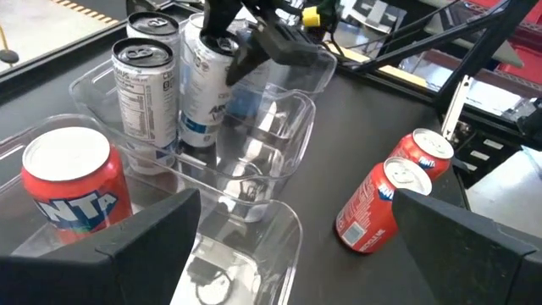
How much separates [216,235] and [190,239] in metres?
0.227

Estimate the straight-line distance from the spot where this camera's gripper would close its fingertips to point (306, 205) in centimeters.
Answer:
27.6

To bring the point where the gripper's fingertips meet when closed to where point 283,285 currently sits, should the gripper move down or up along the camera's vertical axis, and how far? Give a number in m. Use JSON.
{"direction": "down", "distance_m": 0.077}

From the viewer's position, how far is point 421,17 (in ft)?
3.920

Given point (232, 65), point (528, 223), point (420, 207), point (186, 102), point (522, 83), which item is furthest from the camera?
point (522, 83)

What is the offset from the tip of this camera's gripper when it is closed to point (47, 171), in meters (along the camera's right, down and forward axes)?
(-0.164, -0.008, 0.075)

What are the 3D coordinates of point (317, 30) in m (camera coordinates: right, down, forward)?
(0.110, -0.315, 0.685)

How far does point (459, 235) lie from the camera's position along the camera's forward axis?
2.95 inches

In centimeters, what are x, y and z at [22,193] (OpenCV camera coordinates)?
(-27.6, 4.2, 29.8)

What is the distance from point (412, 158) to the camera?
340 mm

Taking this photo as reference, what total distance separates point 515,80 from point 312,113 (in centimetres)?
399.8

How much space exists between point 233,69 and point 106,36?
0.394m

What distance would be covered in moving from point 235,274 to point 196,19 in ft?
1.098

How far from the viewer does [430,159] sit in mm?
330

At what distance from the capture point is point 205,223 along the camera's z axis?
0.324 metres

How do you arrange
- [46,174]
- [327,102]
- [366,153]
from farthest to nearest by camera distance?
1. [327,102]
2. [366,153]
3. [46,174]

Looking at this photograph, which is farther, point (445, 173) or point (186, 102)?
point (445, 173)

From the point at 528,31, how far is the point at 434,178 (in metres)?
3.879

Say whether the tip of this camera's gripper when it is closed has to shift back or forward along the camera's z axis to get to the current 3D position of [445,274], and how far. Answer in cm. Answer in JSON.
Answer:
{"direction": "back", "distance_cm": 2.9}

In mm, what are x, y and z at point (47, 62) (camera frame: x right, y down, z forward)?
(-364, -151, 438)

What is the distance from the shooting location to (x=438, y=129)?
0.620 m

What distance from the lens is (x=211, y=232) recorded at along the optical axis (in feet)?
1.042

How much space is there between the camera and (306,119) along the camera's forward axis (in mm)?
357

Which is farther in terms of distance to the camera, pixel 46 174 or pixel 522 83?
pixel 522 83

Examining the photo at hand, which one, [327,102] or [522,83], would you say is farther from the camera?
[522,83]

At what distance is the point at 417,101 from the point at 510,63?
793mm

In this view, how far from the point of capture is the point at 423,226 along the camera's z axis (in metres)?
0.089
